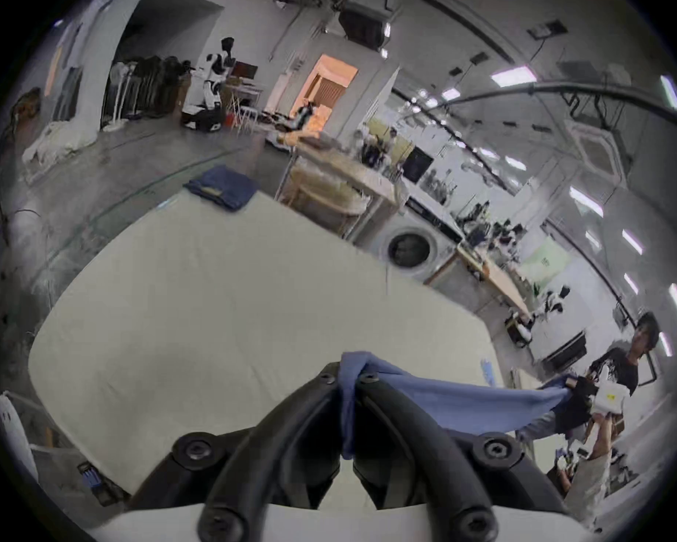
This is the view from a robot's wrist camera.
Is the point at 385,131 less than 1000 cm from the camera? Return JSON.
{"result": true}
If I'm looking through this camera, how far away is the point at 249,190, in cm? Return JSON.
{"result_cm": 85.1}
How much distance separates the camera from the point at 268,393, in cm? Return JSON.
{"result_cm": 42.2}
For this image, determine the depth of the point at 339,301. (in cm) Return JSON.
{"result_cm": 74.9}
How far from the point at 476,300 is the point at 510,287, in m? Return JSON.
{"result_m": 1.228}
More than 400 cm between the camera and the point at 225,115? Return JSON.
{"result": false}
